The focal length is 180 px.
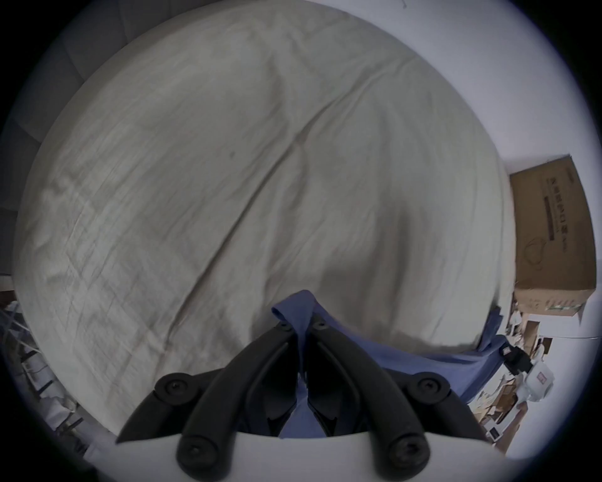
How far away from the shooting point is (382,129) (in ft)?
0.600

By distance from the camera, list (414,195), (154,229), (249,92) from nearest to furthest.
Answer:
(154,229)
(249,92)
(414,195)

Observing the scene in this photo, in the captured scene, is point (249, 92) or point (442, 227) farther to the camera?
point (442, 227)

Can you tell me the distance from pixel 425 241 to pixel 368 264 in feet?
0.318

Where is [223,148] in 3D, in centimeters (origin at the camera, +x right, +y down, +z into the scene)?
(-6.7, -8.0, 13.1)

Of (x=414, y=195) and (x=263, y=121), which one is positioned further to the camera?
(x=414, y=195)

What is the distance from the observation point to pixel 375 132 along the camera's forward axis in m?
0.178

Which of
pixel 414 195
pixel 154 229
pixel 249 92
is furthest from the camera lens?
pixel 414 195

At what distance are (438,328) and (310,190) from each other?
0.261 meters

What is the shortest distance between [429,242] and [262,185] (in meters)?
0.204

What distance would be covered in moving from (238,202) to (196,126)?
0.091m

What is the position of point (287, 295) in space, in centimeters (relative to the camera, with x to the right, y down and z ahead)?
(-1.1, 4.2, 13.7)

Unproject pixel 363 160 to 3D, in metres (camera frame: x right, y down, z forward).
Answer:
(0.065, -0.085, 0.167)

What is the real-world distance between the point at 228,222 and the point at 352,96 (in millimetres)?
218

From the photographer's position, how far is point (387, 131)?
0.607ft

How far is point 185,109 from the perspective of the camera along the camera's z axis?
0.121 m

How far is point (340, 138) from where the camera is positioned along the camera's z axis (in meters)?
0.162

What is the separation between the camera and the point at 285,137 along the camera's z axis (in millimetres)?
146

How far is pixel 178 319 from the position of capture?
4.54 inches

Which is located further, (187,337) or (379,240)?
(379,240)

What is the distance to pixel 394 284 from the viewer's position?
0.545 ft

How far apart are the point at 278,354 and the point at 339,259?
0.321ft

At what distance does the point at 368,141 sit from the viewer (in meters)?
0.173
